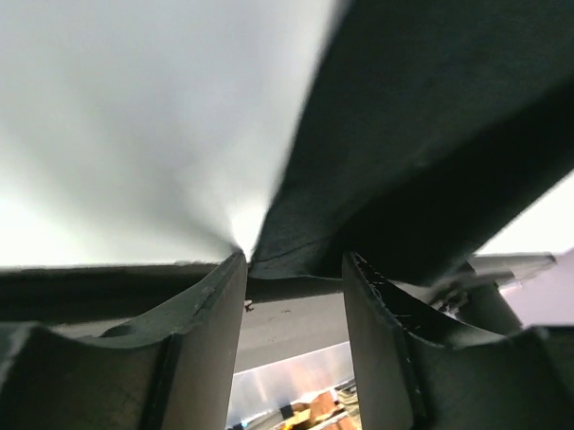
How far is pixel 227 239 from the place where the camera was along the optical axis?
0.14 metres

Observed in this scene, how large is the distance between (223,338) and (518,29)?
0.396ft

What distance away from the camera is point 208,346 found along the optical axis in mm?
90

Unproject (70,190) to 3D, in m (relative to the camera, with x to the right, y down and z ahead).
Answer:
(-0.053, -0.006, 0.091)

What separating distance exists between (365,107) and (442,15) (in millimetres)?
30

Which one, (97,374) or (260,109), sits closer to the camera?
(97,374)

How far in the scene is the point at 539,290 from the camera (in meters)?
0.67

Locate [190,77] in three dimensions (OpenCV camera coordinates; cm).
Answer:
(-2.0, -2.9, 7.8)

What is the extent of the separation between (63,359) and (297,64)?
0.242 ft

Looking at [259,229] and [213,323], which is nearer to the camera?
[213,323]

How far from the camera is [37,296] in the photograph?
0.399 ft

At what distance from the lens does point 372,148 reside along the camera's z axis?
0.12 metres

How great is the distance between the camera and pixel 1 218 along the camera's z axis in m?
0.09

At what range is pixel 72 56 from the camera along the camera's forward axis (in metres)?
0.07

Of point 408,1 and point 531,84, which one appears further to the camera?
point 531,84

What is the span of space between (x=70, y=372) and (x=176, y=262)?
0.10 metres

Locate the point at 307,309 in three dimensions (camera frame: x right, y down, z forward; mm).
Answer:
(14, 62, 243)

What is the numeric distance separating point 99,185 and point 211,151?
1.14 inches

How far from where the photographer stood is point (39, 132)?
0.247 ft

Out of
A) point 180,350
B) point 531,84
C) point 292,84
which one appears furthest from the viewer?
point 531,84

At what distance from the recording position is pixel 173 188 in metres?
0.10

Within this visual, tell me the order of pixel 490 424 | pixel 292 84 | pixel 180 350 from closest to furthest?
pixel 490 424 → pixel 180 350 → pixel 292 84

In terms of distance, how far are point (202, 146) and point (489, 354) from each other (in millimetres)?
77
